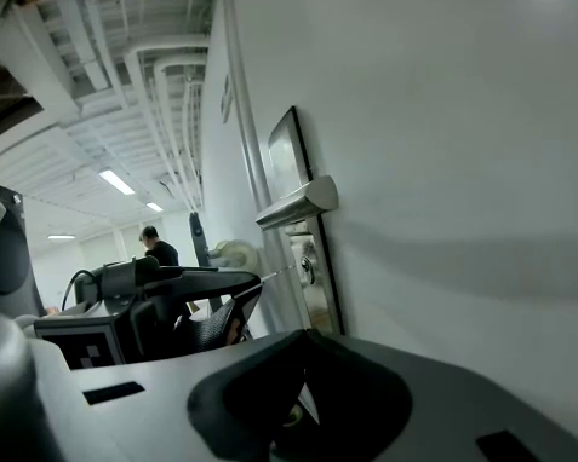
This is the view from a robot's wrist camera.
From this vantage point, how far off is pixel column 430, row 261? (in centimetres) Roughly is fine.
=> 10
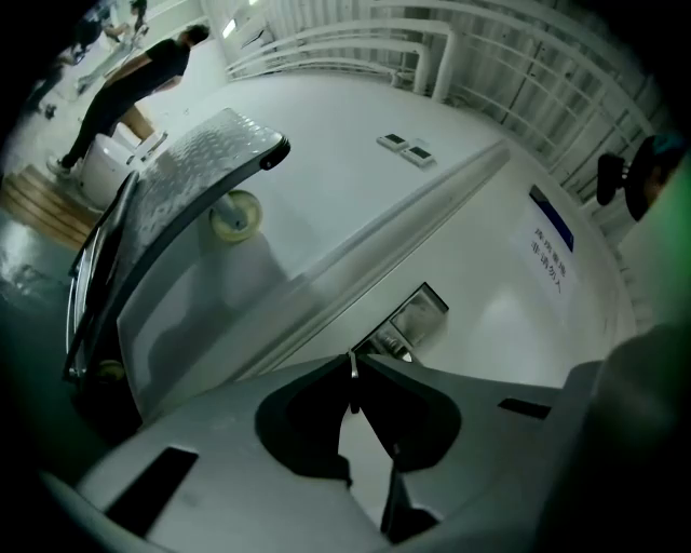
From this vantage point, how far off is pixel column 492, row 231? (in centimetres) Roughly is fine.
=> 32
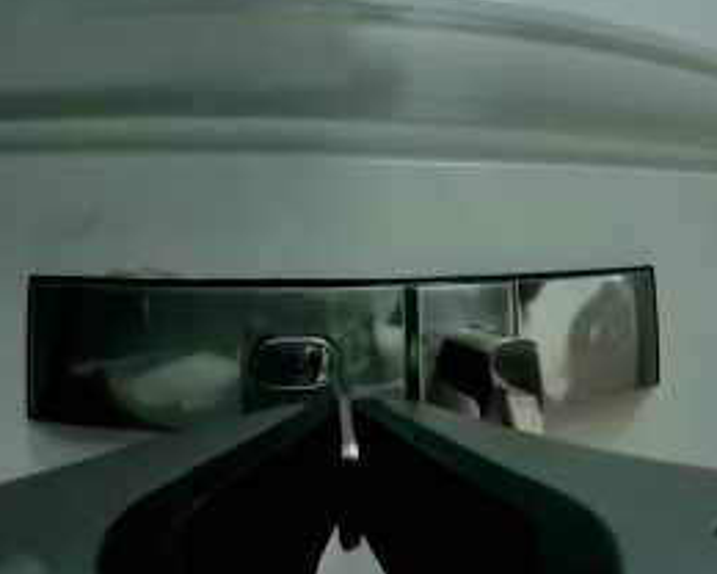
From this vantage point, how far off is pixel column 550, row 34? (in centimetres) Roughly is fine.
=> 22
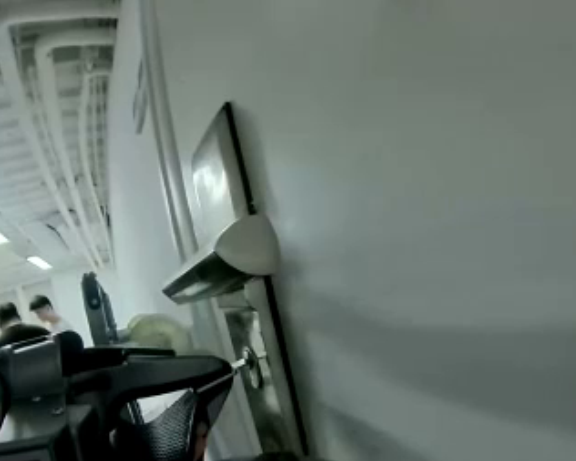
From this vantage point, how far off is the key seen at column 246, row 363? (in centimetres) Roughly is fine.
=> 20
